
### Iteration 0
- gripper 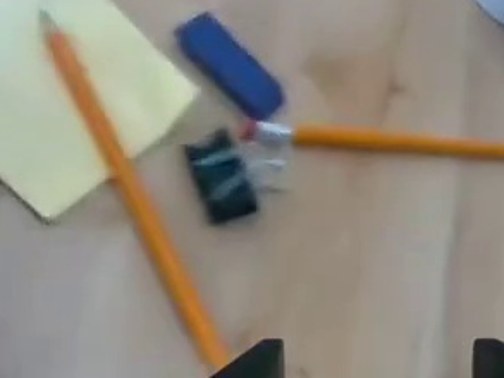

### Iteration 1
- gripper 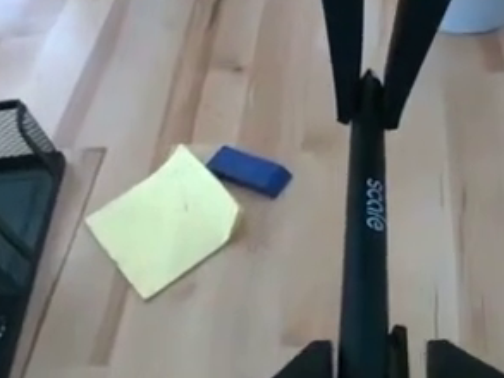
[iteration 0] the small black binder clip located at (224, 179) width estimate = 1.9 centimetres
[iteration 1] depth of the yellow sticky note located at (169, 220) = 32.7 centimetres
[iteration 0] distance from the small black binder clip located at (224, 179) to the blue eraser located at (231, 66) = 5.5 centimetres
